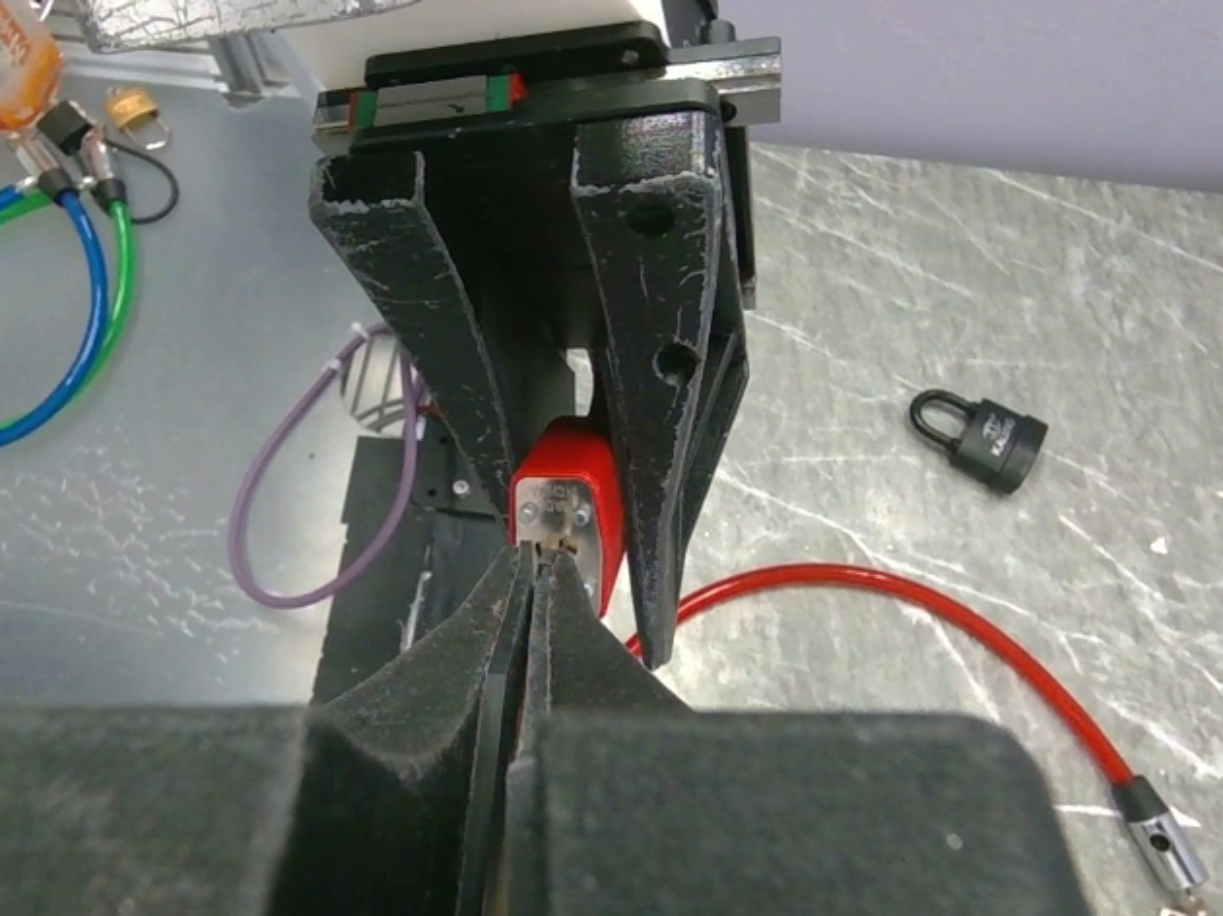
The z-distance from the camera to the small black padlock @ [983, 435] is 58cm.
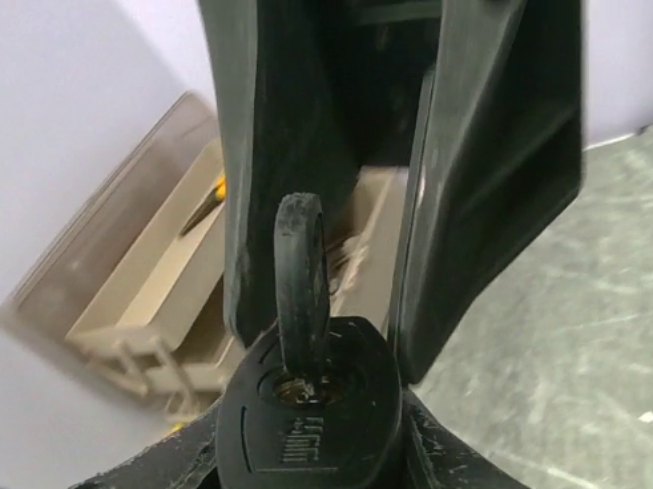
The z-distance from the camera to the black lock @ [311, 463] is 9cm.
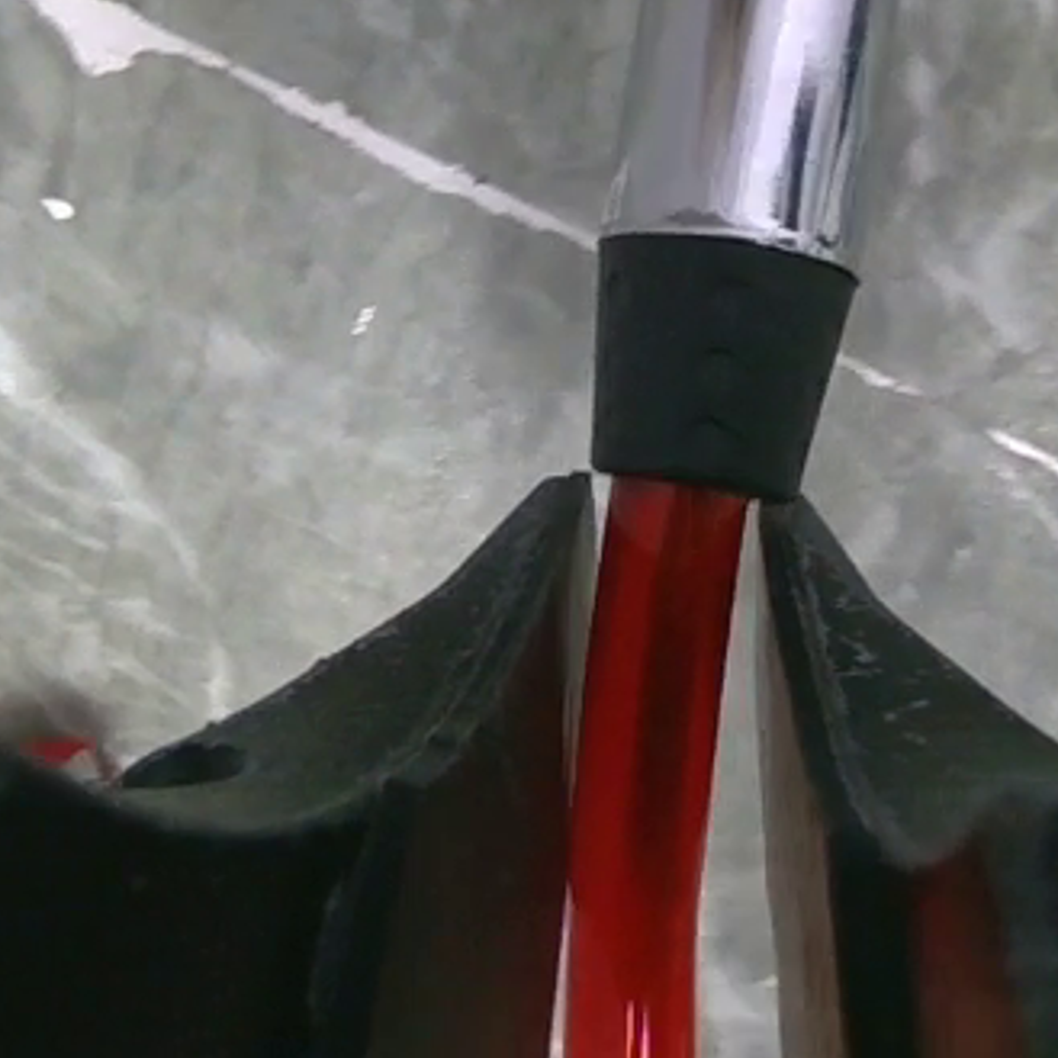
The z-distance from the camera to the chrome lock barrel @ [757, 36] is 13cm.
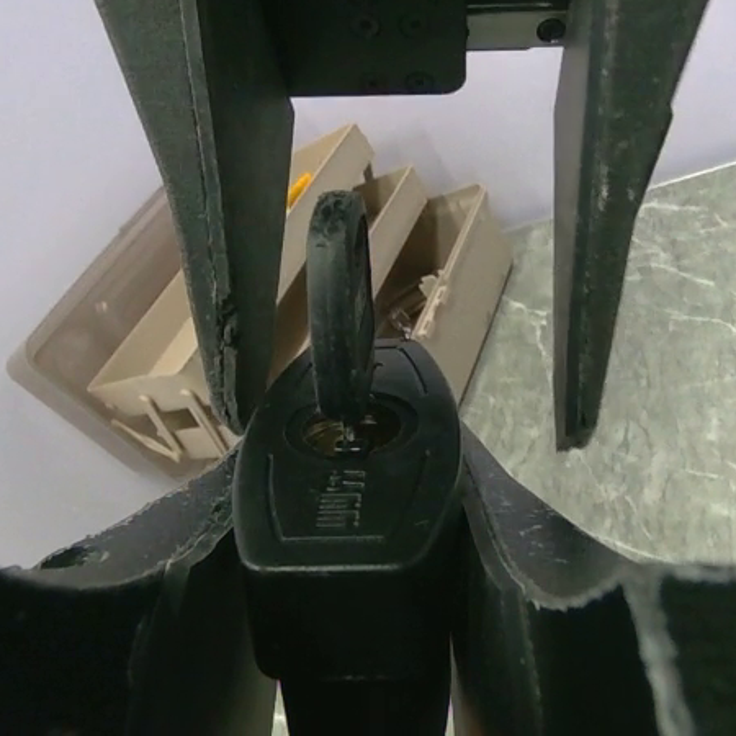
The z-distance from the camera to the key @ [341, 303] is 9cm.
